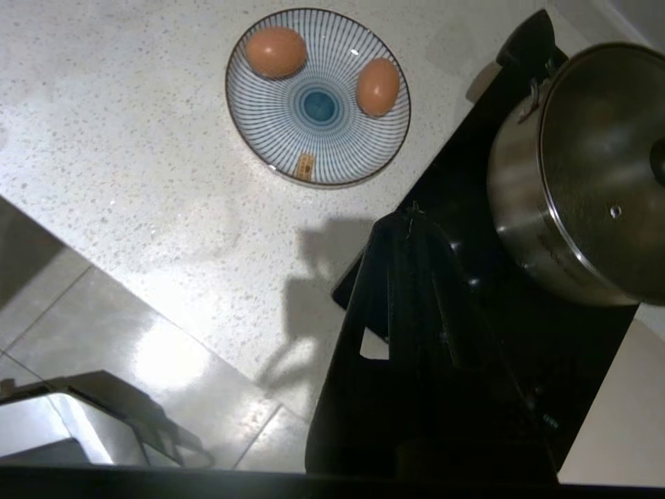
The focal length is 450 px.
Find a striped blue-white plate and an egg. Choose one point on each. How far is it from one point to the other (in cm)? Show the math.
Striped blue-white plate: at (309, 132), depth ≈ 41.6 cm
Egg: at (275, 46), depth ≈ 38.6 cm
Difference in the image plane ≈ 7.2 cm
Depth difference = 41.6 - 38.6 = 3.0 cm
Distance = sqrt(difference in the image plane^2 + depth difference^2) = sqrt(7.2^2 + 3.0^2) = 7.8 cm
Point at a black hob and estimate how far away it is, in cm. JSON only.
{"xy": [558, 337], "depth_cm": 45.4}
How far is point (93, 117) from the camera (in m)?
0.383
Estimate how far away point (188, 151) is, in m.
0.399
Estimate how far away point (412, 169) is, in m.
0.449
